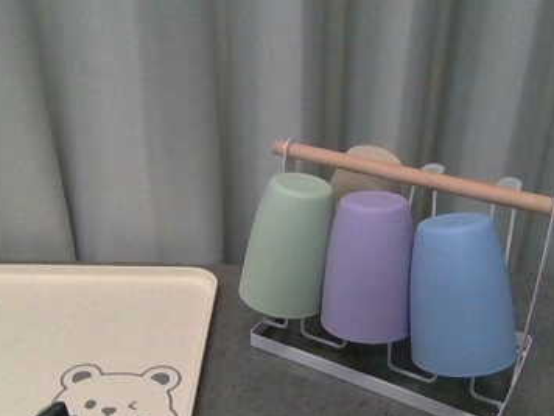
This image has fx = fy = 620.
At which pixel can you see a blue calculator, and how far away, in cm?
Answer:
I don't see the blue calculator anywhere in the frame.
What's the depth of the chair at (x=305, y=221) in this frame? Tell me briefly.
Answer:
The camera can't see the chair from here.
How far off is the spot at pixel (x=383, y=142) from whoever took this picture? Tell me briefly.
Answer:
Estimated at 67.8 centimetres.
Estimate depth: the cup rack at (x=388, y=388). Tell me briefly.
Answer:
That's 51.5 centimetres.
